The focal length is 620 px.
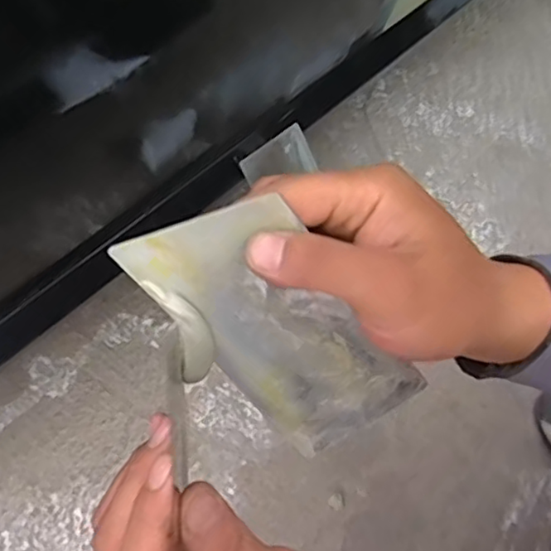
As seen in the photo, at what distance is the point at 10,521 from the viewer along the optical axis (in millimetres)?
689

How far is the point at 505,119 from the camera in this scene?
41.49 inches

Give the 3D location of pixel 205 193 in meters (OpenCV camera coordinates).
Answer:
(-0.071, -0.084, 0.636)

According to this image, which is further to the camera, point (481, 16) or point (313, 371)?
point (481, 16)

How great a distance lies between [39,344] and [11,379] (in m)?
0.057

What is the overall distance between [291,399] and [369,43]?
52.6cm

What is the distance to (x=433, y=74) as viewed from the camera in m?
1.107

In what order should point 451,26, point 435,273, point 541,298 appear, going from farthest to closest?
point 451,26
point 541,298
point 435,273

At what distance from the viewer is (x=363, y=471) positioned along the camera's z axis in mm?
722

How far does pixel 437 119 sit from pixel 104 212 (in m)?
0.573

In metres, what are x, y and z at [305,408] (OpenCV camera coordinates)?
(0.015, 0.065, 0.300)

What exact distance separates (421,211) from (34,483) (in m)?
0.632

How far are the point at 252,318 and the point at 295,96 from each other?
42.9cm

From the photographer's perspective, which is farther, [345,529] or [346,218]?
[345,529]

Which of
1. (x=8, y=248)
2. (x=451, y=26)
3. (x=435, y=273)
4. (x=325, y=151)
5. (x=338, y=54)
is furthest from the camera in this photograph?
(x=451, y=26)

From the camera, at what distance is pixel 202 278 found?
269 mm

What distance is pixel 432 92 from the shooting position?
109.0 cm

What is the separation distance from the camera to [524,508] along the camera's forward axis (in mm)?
725

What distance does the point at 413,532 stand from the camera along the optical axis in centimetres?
70.9

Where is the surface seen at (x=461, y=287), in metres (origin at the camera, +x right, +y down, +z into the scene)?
(0.075, 0.005, 0.251)

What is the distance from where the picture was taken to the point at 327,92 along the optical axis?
0.701m

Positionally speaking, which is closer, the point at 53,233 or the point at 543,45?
the point at 53,233

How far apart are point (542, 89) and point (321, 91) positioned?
1.930ft
